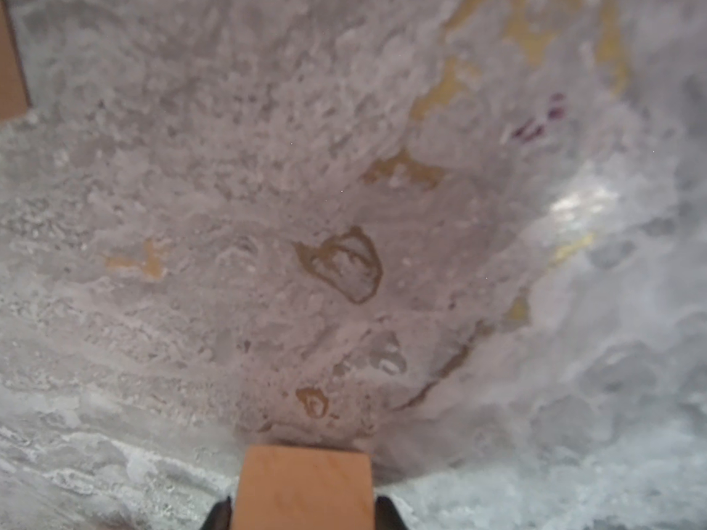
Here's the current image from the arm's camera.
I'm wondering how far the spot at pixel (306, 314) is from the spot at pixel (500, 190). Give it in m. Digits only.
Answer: 0.040
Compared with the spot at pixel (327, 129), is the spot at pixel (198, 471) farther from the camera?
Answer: yes
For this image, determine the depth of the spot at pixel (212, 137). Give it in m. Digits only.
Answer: 0.069
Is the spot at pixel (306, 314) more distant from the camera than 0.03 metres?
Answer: yes
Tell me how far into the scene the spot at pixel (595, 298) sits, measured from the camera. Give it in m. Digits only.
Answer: 0.076
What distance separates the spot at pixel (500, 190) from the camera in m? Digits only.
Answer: 0.069
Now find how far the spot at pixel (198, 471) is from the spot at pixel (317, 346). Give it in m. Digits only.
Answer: 0.059
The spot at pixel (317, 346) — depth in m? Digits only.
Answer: 0.086
